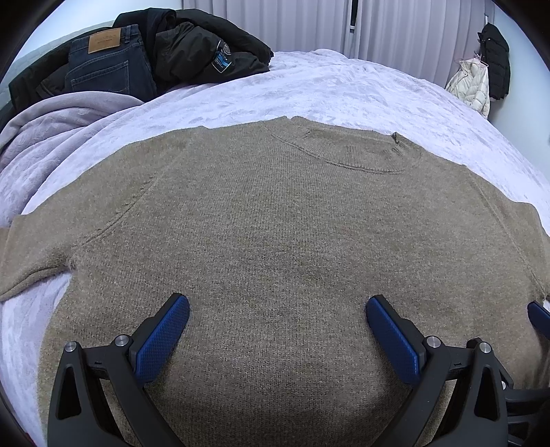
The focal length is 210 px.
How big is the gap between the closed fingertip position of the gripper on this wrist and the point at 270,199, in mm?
58

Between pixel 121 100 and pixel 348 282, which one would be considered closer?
pixel 348 282

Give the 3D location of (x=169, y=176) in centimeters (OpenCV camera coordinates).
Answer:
(-8.4, -4.5, 14.6)

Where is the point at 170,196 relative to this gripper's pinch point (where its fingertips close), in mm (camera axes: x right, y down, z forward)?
(-75, -62, 4)

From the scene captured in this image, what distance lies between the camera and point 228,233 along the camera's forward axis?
0.121 metres

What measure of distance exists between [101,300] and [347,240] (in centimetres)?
14.9

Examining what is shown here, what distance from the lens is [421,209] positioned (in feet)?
0.441

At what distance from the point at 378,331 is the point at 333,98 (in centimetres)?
34.0

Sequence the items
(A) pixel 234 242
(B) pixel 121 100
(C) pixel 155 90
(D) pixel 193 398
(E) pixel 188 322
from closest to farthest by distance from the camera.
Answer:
(D) pixel 193 398
(E) pixel 188 322
(A) pixel 234 242
(B) pixel 121 100
(C) pixel 155 90

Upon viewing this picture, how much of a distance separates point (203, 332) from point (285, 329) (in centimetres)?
3.8

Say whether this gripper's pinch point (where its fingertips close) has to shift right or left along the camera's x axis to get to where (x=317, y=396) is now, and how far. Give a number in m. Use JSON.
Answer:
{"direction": "right", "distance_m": 0.018}

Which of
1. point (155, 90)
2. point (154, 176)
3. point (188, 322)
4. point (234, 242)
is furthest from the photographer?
point (155, 90)

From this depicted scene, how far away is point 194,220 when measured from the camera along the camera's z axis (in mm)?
125

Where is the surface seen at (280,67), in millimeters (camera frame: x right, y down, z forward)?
(11, -544, 534)

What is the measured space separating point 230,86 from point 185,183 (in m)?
0.357

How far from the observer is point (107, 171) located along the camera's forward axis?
0.490 ft

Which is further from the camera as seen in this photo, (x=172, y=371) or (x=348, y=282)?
(x=348, y=282)

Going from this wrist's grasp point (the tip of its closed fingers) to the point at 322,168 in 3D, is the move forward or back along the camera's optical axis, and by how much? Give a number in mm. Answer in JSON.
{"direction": "forward", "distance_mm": 29}

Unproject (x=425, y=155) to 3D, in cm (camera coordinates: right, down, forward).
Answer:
(16.9, -9.0, 18.5)

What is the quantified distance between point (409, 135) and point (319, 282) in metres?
0.260

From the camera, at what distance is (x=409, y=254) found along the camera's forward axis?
0.369 ft

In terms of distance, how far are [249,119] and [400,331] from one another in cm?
26.2

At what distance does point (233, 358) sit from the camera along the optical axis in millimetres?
81

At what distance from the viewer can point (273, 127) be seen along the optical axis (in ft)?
0.655

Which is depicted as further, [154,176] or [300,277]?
[154,176]

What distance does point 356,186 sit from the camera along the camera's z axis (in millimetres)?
148

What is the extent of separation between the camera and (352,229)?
12.3cm
